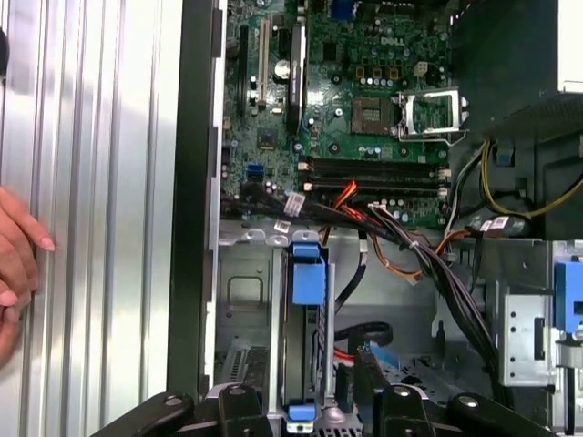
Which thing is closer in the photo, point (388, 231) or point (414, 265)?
point (388, 231)

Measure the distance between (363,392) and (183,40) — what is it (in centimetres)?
21.4

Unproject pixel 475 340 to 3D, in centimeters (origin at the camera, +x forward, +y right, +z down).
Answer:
(27.1, 14.0, 8.9)

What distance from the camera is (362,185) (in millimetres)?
373

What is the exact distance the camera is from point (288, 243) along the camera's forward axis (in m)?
0.236

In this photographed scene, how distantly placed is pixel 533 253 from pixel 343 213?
14.3 cm

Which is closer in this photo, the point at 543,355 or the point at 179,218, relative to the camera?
the point at 179,218

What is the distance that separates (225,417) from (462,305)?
24.2 cm

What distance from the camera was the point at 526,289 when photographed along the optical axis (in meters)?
0.263

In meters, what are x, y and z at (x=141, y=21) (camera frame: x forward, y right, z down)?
(0.393, -0.163, -0.221)

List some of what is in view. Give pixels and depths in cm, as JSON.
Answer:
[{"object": "disk", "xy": [306, 272], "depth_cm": 23.5}]

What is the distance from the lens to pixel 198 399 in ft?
0.704

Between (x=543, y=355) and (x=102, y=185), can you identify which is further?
(x=102, y=185)

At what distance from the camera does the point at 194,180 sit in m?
0.216

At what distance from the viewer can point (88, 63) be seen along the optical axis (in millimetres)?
387

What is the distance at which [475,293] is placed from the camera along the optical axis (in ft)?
1.161

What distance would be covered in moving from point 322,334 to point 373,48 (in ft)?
0.988

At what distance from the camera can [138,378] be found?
37.9 cm
